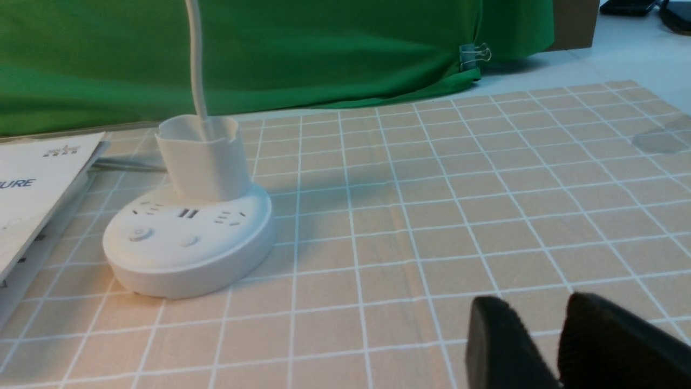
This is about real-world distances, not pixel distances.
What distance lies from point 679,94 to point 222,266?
1.834ft

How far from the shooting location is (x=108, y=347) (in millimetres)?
325

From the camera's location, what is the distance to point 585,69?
66.3 centimetres

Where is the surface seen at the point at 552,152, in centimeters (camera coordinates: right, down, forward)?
(20.8, -4.7, 49.2)

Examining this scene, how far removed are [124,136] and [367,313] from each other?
41.3cm

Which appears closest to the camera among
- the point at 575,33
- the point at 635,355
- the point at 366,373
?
the point at 635,355

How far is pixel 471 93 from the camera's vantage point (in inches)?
24.56

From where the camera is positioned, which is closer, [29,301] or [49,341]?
[49,341]

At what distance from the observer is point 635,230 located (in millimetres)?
384

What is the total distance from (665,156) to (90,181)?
1.882ft

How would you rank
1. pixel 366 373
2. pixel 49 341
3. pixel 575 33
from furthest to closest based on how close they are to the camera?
pixel 575 33 > pixel 49 341 > pixel 366 373

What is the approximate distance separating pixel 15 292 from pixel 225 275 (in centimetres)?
16.8

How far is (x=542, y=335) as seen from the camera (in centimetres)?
30.9

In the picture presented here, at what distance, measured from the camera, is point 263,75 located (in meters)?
0.608

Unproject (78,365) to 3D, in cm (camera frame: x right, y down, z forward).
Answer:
(-17.1, 10.6, 31.4)

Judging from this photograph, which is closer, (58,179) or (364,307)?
(364,307)

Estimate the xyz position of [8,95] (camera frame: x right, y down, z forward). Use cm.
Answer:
(-40.8, -12.6, 59.5)

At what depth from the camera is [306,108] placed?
625 mm

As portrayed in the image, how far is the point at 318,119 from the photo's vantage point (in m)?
0.598

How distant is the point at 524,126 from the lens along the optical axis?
0.542m

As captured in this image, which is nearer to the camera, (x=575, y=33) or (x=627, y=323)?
(x=627, y=323)

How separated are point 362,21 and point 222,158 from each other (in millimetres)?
291

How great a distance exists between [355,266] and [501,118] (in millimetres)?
294
